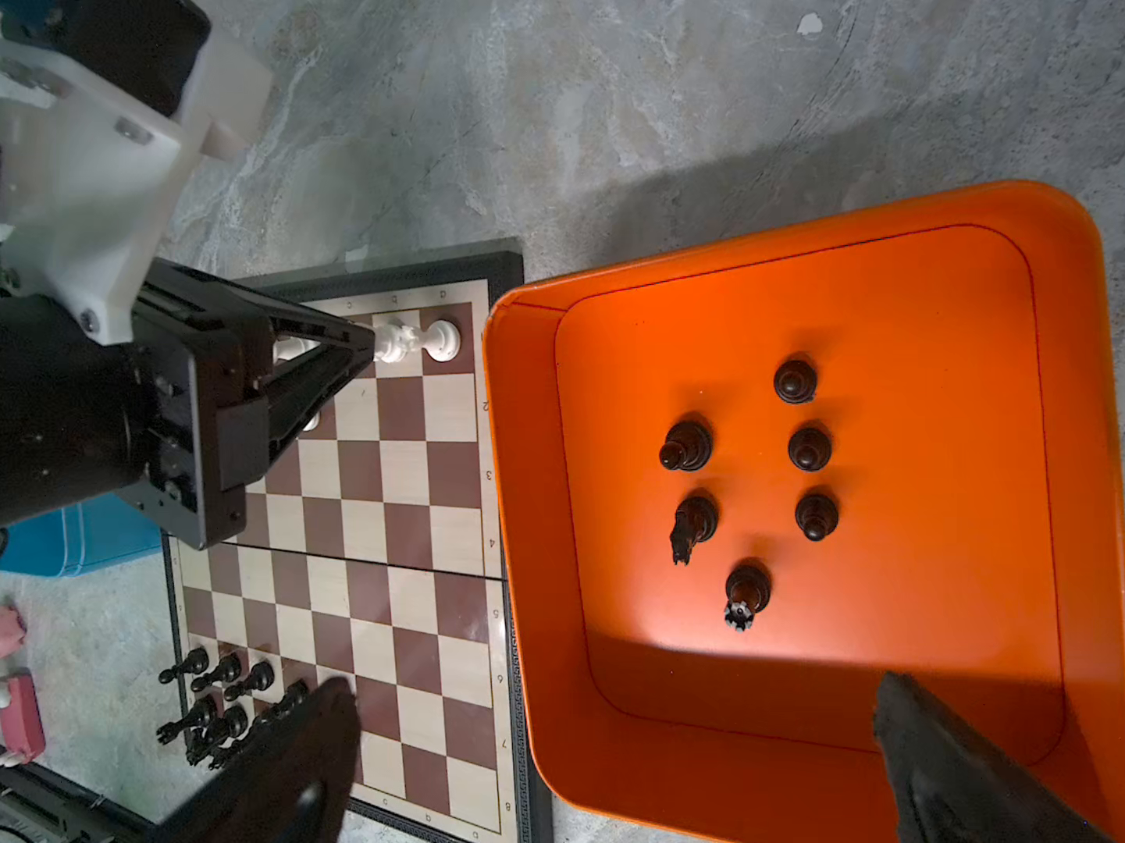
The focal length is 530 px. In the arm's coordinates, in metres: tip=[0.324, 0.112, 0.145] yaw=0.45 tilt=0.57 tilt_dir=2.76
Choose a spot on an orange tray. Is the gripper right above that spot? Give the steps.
Orange tray: at (699, 729)
Going straight down, the gripper lands at: (737, 518)
Error right in the image ≈ -0.016 m
Error up in the image ≈ -0.090 m
Image right, in the arm's axes = (cos(yaw), sin(yaw)) = (cos(0.45), sin(0.45)) = (0.900, 0.435)
Image up, in the arm's axes = (-sin(yaw), cos(yaw)) = (-0.435, 0.900)
Move = error right · image right + error up · image up = -0.016 · (0.900, 0.435) + (-0.090) · (-0.435, 0.900) = (0.025, -0.088) m
Goal = tip + move = (0.324, 0.112) + (0.025, -0.088) = (0.349, 0.024) m
Length of the move = √(0.025² + (-0.088)²) = 0.091 m
Lined up (within 0.02 m)? 0.091 ≥ 0.02, so no
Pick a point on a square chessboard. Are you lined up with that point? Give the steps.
Square chessboard: at (356, 585)
Going straight down, the gripper lands at: (737, 518)
Error right in the image ≈ -0.205 m
Error up in the image ≈ -0.053 m
Image right, in the arm's axes = (cos(yaw), sin(yaw)) = (cos(0.45), sin(0.45)) = (0.900, 0.435)
Image up, in the arm's axes = (-sin(yaw), cos(yaw)) = (-0.435, 0.900)
Move = error right · image right + error up · image up = -0.205 · (0.900, 0.435) + (-0.053) · (-0.435, 0.900) = (-0.161, -0.137) m
Goal = tip + move = (0.324, 0.112) + (-0.161, -0.137) = (0.163, -0.025) m
Length of the move = √((-0.161)² + (-0.137)²) = 0.211 m
Lined up (within 0.02 m)? 0.211 ≥ 0.02, so no
